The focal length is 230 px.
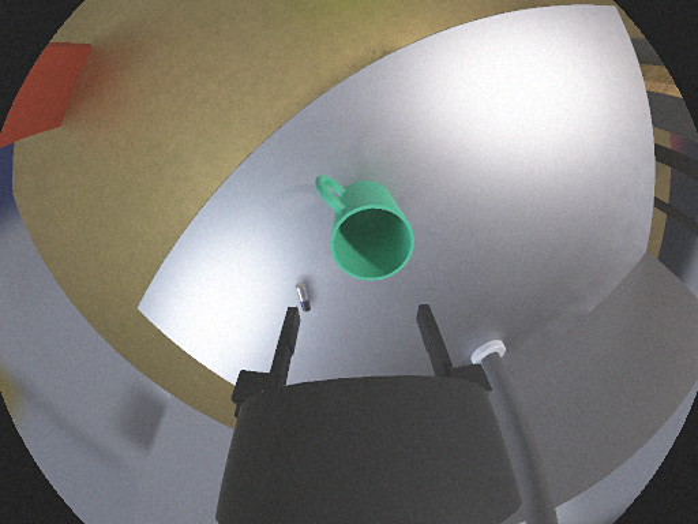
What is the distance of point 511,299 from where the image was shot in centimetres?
38.2

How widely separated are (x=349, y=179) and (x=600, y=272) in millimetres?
693

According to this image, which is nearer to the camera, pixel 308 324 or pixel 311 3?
pixel 308 324

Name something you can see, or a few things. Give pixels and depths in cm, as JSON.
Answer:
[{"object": "mug", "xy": [367, 229], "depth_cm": 30.4}, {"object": "battery", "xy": [303, 296], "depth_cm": 35.0}]

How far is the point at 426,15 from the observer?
644mm

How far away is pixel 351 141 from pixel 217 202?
0.199 meters

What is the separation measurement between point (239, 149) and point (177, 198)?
55.0cm

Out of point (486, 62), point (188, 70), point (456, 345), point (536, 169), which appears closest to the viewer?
point (486, 62)

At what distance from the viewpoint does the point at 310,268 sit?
0.339m

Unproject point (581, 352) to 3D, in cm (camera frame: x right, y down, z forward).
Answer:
(67.5, 26.3, 38.9)

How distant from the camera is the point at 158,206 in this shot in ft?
3.822

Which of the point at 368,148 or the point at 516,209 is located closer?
the point at 368,148

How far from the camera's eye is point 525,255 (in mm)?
330

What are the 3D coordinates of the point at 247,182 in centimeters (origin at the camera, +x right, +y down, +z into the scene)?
(-13.3, -10.4, 27.0)

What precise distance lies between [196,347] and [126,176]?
1.569m

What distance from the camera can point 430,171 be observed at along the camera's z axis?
265 mm

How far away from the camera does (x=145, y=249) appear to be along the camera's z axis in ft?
4.357

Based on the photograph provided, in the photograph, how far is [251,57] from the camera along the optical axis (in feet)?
2.533
